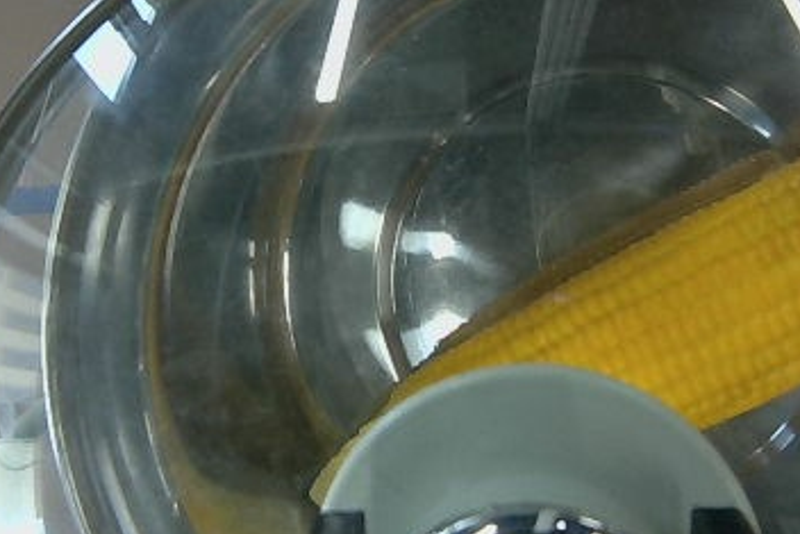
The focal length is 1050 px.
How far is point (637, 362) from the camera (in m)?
0.248
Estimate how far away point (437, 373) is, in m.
0.274
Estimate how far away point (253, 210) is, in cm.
26.5
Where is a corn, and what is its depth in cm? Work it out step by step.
Pixel: (753, 294)
Opposite edges: (644, 239), (726, 419)
Span in the image = √((726 − 644)² + (419 − 239)²) = 198 px
True span ≈ 4.7 cm
Distance = focal length × true span ÷ span in the image = 1050 × 4.7 ÷ 198 = 24.9 cm
